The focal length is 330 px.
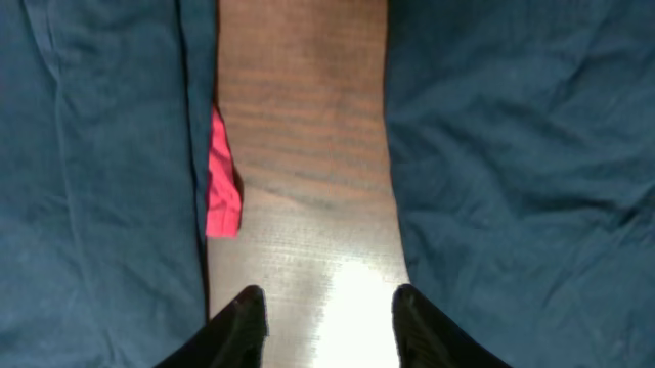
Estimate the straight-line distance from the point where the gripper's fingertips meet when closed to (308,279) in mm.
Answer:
162

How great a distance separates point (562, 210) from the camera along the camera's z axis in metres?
0.235

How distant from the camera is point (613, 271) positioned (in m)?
0.243

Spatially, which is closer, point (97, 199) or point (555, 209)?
point (97, 199)

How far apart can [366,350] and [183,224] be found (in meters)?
0.170

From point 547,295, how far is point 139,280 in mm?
296

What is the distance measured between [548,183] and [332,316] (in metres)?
0.185

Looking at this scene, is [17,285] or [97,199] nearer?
[97,199]

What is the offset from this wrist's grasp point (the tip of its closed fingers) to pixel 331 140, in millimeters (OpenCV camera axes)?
(2, -64, 134)

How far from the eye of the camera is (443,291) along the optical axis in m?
0.251

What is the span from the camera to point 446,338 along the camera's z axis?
6.4 centimetres

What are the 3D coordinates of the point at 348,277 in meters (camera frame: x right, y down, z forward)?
(0.014, 0.070, 0.250)

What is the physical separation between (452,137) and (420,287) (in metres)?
0.114

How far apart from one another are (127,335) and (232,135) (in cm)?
16.2

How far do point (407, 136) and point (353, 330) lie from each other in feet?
0.508

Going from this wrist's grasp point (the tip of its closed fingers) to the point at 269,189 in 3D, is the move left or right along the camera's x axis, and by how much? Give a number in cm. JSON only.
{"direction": "left", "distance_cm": 4.2}

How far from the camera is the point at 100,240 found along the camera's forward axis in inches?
8.42

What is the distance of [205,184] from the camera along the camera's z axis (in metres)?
0.226

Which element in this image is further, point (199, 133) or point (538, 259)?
point (538, 259)

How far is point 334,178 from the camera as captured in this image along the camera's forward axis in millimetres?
235

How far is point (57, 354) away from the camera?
0.816 ft

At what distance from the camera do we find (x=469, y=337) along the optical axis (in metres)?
0.065

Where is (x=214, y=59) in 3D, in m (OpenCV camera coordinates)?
(-0.077, -0.083, 0.219)

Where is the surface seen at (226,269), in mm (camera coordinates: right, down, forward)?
(-78, 64, 252)

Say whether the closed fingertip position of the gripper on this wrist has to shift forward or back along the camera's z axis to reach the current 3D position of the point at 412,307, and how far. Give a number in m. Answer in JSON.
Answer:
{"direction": "back", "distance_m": 0.017}
